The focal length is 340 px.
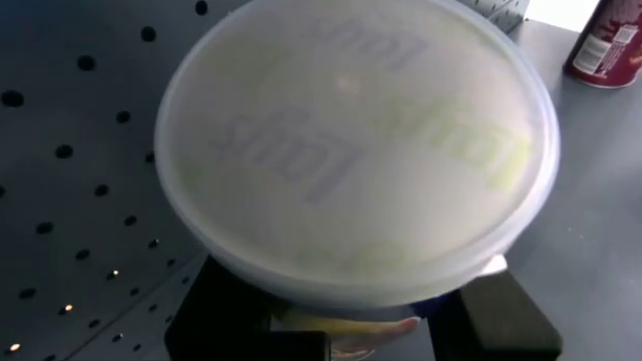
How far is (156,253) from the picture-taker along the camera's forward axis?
0.680ft

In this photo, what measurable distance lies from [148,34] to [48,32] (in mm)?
35

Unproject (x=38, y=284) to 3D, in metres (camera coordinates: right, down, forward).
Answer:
(-0.139, 0.051, 0.164)

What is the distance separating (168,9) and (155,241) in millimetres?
129

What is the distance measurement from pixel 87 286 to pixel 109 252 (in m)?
0.02

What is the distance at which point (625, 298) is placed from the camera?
219mm

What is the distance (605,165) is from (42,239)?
397 mm

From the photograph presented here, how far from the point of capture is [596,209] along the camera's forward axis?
0.26 m

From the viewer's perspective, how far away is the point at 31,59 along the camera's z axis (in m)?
0.12

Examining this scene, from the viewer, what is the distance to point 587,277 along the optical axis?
0.23m

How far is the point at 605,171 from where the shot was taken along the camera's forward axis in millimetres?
285

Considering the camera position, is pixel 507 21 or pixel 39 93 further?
pixel 507 21

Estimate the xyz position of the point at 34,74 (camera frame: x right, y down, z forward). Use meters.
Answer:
(-0.108, -0.040, 0.126)

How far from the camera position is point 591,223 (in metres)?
0.26

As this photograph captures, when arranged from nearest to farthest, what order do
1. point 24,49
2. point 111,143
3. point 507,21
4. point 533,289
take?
point 24,49, point 111,143, point 533,289, point 507,21

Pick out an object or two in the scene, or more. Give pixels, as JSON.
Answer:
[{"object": "lid", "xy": [353, 148]}]

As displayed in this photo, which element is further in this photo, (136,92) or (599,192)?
(599,192)

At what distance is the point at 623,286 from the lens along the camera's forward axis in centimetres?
22.4
